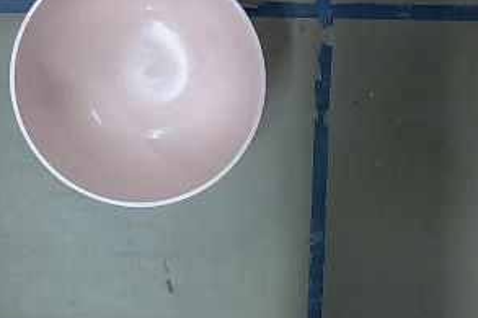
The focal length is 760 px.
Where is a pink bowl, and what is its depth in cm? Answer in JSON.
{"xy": [139, 61], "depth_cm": 50.1}
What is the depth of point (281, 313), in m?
0.532
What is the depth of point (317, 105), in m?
0.512
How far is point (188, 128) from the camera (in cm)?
50.0
